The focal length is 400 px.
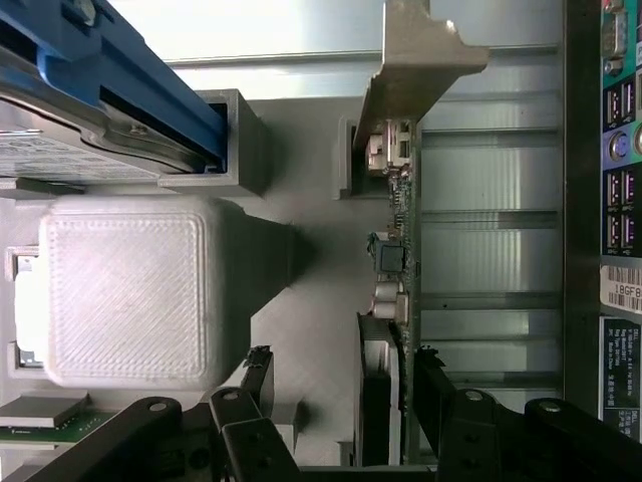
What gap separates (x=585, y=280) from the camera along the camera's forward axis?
0.175 meters

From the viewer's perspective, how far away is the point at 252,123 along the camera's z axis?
0.172 meters

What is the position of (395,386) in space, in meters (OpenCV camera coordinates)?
(0.022, 0.041, 0.117)

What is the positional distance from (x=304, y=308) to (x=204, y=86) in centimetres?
12.4

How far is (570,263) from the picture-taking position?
0.176 meters

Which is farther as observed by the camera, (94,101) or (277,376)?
(277,376)

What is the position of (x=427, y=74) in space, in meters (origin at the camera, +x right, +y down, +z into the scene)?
(0.021, -0.033, 0.076)

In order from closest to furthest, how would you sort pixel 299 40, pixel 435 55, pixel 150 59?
pixel 435 55, pixel 150 59, pixel 299 40

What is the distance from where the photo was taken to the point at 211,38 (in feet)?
0.658

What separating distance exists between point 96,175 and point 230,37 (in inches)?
3.85

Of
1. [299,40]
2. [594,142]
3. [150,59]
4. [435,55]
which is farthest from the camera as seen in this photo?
[299,40]

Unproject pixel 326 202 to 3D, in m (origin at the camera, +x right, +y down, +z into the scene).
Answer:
(0.003, -0.021, 0.194)

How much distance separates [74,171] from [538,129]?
0.204 metres

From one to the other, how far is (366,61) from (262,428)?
17.4 centimetres

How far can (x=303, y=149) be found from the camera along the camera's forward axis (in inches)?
7.64

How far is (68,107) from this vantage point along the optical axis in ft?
0.265

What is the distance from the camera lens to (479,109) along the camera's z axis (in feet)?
0.625

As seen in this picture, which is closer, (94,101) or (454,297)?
(94,101)

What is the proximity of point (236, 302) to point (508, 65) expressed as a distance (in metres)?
0.190

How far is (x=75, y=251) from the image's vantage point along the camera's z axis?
0.180 ft

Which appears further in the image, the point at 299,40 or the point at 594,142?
the point at 299,40

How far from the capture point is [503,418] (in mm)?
97

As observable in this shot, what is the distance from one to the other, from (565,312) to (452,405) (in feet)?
0.365
